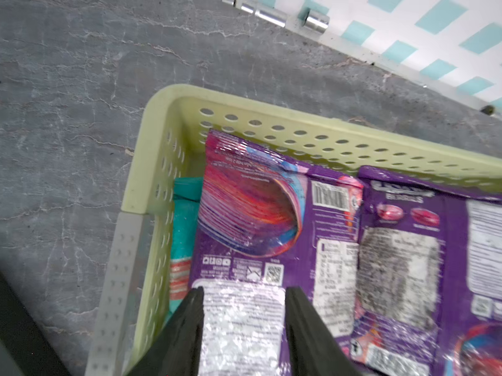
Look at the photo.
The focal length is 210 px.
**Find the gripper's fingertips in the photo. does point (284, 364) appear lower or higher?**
Point (284, 364) is lower in the photo.

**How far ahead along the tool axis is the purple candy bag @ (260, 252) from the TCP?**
The purple candy bag @ (260, 252): 3.6cm.

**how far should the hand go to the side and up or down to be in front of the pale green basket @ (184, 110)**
Slide 3.2cm to the left and 6.8cm up.

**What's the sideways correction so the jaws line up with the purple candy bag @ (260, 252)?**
Maybe 1.2cm to the right.

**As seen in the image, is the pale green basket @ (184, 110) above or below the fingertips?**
The pale green basket @ (184, 110) appears above the fingertips in the image.

